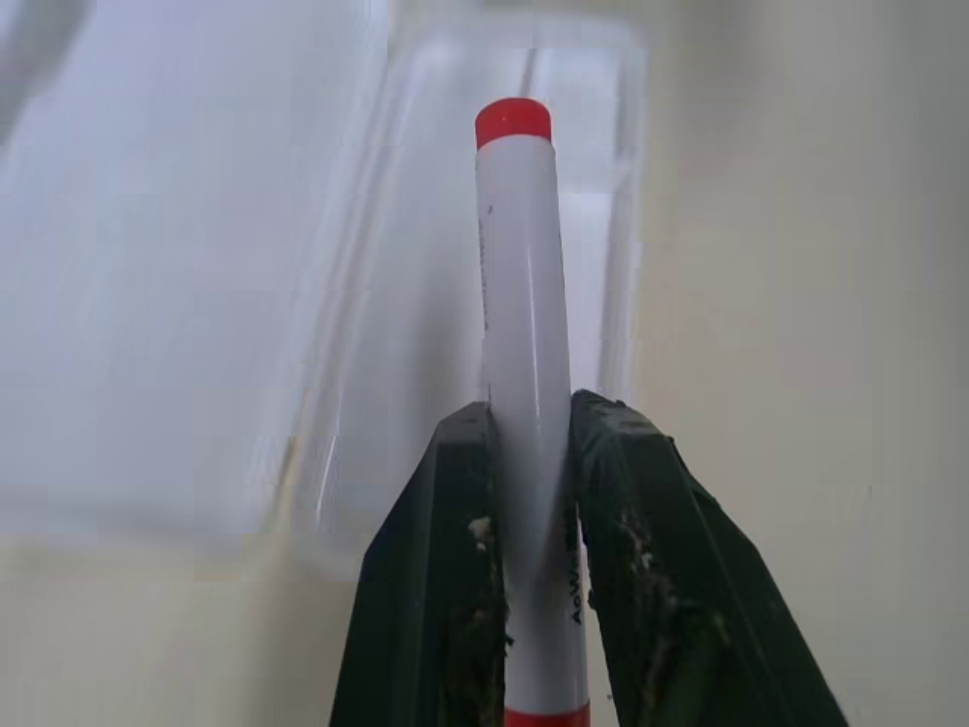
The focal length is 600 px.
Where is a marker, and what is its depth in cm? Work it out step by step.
Location: (521, 305)
Edge pixels: (492, 415), (569, 410)
Span in pixels = sqrt((569 - 492)**2 + (415 - 410)**2) = 77 px
Physical span ~ 1.2 cm
Distance from the camera = focal length * physical span / span in pixels = 600 * 1.2 / 77 = 9.4 cm
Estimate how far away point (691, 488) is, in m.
0.070
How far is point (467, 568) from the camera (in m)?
0.060
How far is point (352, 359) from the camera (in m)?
0.182
